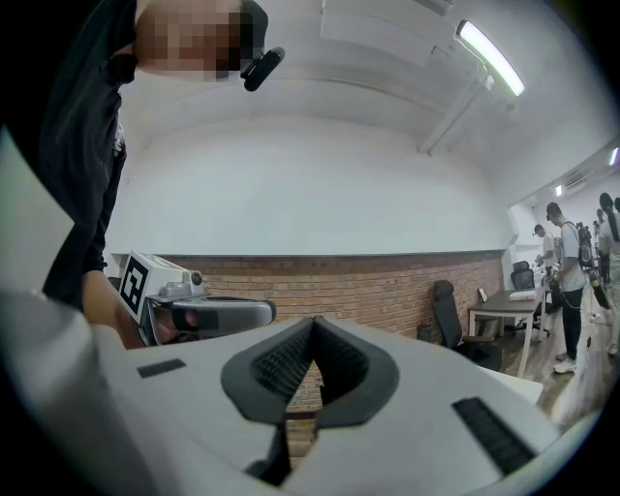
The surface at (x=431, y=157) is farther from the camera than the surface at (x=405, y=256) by 0.25 meters.
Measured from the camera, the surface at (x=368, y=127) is 1.46 meters away.
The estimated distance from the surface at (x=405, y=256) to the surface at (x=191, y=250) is 1.82 meters.
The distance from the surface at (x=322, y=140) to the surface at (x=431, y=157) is 1.53 meters.
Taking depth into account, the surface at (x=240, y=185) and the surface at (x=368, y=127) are 1.66 meters apart.
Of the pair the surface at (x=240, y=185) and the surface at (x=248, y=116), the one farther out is the surface at (x=248, y=116).
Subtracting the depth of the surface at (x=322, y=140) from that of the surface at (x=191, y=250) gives -0.36 meters.
